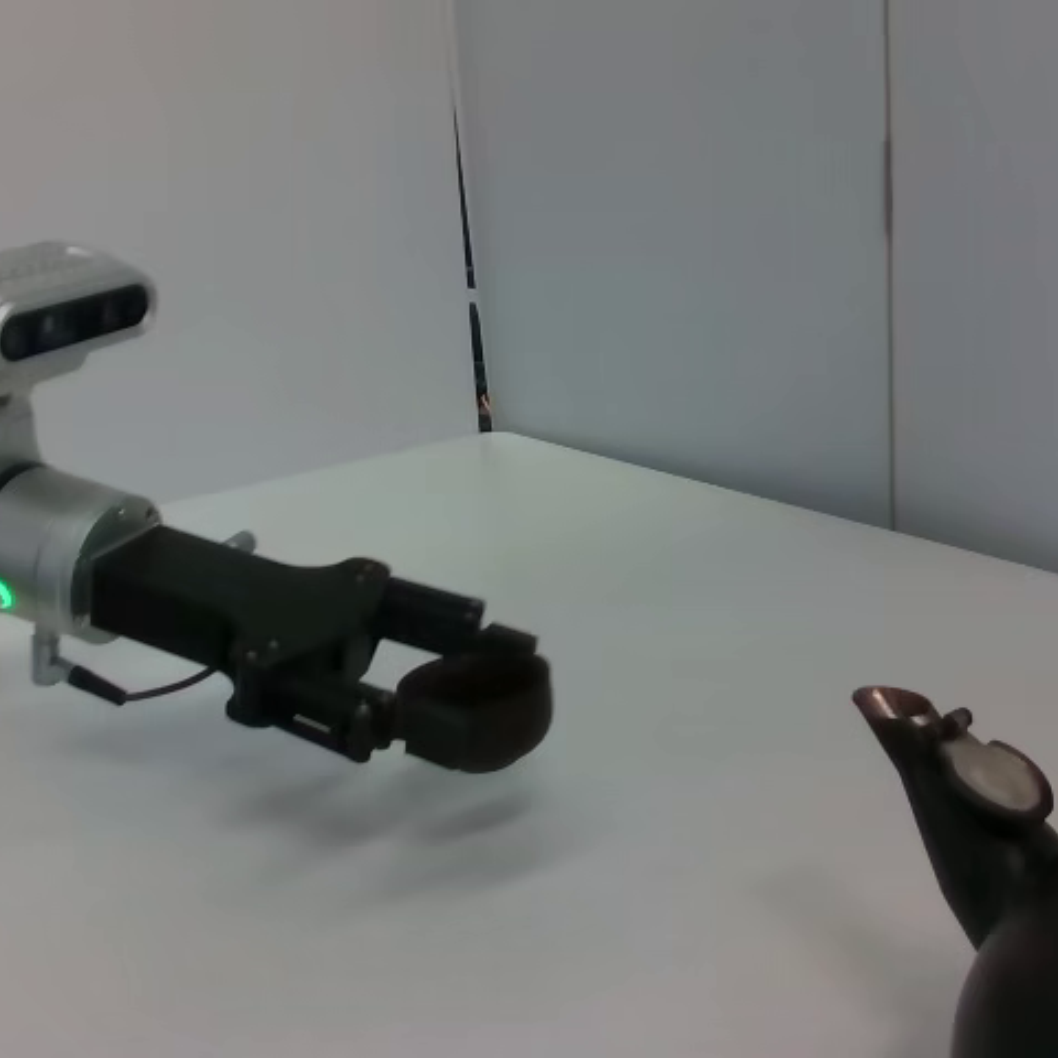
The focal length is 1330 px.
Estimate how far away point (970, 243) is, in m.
0.643
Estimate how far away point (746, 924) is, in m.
0.393
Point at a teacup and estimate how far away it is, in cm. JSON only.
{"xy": [474, 710], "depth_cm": 42.1}
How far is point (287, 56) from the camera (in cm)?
90.4
